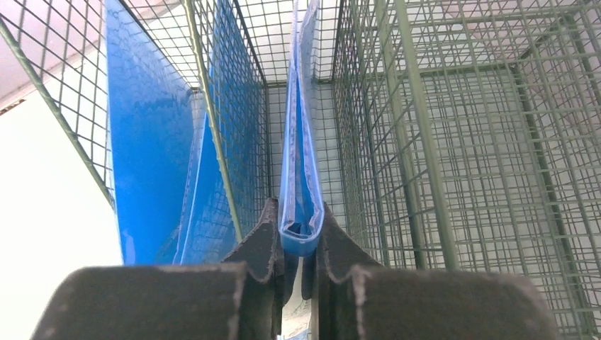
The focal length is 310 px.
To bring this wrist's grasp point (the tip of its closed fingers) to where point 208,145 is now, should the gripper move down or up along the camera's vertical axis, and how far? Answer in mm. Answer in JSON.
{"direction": "up", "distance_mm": 32}

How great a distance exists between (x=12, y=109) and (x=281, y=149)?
0.351m

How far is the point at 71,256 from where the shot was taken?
33.4 cm

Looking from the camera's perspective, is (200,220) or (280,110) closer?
(200,220)

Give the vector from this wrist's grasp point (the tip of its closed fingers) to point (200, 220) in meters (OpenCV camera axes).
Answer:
(-0.059, 0.013, 0.031)

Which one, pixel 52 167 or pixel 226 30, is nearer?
pixel 226 30

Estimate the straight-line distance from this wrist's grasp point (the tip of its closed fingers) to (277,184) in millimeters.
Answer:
188

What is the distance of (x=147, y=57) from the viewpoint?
25.8 centimetres

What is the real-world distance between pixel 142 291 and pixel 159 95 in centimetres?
27.1

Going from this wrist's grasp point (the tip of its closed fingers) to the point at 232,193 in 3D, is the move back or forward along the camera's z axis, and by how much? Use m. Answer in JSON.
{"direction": "forward", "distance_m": 0.033}

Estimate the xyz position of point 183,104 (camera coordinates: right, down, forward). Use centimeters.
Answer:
(-12.8, -7.1, 32.7)

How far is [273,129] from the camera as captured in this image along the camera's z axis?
356 millimetres

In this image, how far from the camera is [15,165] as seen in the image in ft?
1.196

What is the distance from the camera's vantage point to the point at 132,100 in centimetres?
21.8

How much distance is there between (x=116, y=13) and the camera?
221mm

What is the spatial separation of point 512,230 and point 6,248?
556mm

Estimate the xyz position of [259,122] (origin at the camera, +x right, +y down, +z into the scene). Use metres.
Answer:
(-0.048, -0.052, 0.335)

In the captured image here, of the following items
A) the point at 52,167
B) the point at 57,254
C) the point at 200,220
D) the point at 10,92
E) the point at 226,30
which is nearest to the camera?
the point at 200,220

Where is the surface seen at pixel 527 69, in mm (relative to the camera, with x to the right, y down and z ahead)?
(266, -120, 358)

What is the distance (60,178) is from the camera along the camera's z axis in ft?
1.172

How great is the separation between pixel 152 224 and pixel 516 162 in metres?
0.370

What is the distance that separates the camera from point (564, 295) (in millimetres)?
304

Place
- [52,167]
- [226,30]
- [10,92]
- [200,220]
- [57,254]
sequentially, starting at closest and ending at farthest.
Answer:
[200,220]
[226,30]
[57,254]
[52,167]
[10,92]

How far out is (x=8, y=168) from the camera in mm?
364

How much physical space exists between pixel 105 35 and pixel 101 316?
9.16 inches

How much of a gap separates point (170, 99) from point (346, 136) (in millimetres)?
185

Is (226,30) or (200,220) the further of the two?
(226,30)
